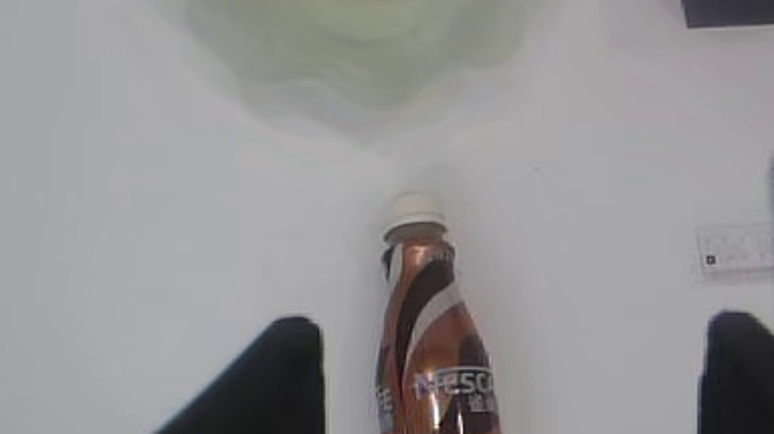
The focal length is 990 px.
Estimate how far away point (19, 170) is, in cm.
53.3
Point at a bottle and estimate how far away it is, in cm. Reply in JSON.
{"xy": [439, 380], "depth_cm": 46.3}
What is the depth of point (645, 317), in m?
0.547
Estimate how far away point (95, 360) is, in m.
0.501
